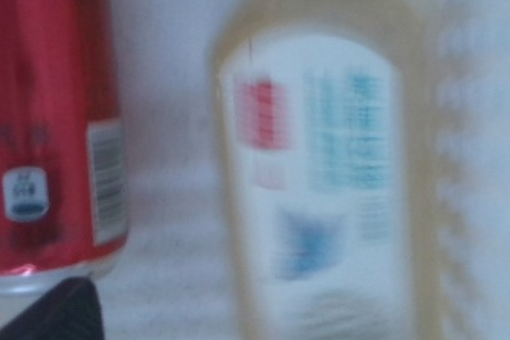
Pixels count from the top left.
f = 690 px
1. Imagine arms parked at each side of the frame. Which arm, left or right, would need to stretch more to reach the red can at (x=8, y=75)?
Right.
2. If the red can at (x=8, y=75) were pushed directly away from the yellow-liquid bottle at (x=321, y=165), would it move to the right or left in the image?
Left.
